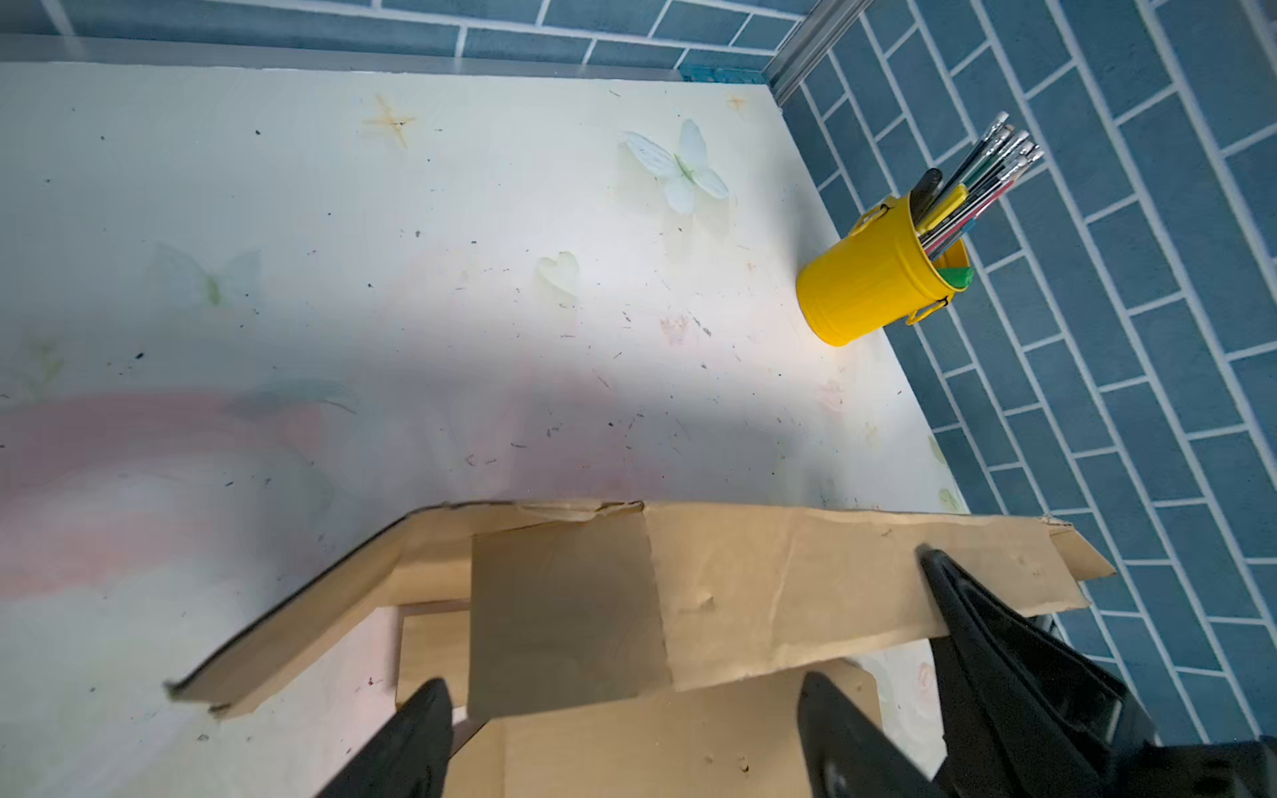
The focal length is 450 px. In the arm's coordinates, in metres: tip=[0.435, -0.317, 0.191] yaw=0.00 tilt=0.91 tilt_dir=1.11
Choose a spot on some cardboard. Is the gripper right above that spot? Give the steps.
Cardboard: at (738, 591)
Where the gripper would land: (572, 679)
Gap right in the picture ≈ 0.052 m
Gap up in the picture ≈ 0.019 m
Picture right, in the arm's axes = (cos(yaw), sin(yaw)) = (cos(0.00), sin(0.00)) = (1.000, 0.000)
Picture up, in the arm's axes = (-sin(yaw), cos(yaw)) = (0.000, 1.000)
Move = gap right × picture right + gap up × picture up = 0.052 × (1.000, 0.000) + 0.019 × (0.000, 1.000) = (0.052, 0.019) m
Target = tip + move = (0.435, -0.317) + (0.052, 0.019) = (0.487, -0.298) m
Distance to move = √(0.052² + 0.019²) = 0.055 m
Lined up (within 0.02 m)? 0.055 ≥ 0.02, so no
